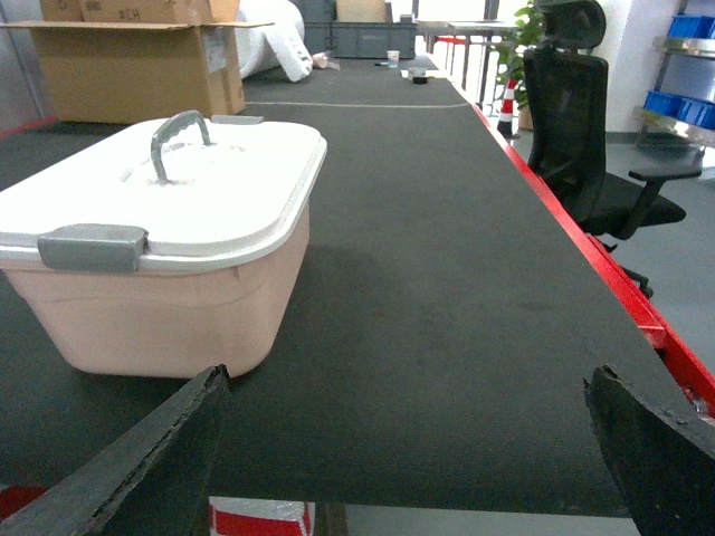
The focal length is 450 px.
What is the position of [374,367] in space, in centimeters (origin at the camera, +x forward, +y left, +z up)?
(42.2, -1.0, -8.3)

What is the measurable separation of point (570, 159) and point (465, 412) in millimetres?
1529

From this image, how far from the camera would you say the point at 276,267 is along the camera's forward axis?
1.295ft

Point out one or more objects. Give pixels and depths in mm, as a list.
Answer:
- office chair (581,124): 1499 mm

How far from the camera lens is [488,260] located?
0.600m

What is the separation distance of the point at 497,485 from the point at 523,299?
0.239m

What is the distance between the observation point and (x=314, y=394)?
15.54 inches

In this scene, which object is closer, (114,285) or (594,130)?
(114,285)

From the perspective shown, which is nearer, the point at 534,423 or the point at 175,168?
the point at 534,423

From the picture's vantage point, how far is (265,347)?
0.399 meters

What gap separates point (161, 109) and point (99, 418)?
1.057 metres

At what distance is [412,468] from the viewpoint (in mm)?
348

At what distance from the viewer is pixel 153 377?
40.8 cm

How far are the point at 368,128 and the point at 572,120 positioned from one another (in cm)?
79.0

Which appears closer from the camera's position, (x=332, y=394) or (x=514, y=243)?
(x=332, y=394)

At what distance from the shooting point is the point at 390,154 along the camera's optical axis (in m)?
1.013

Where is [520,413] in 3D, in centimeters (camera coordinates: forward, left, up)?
(37.9, -13.1, -11.4)

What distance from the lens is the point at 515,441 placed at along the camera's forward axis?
0.359 metres
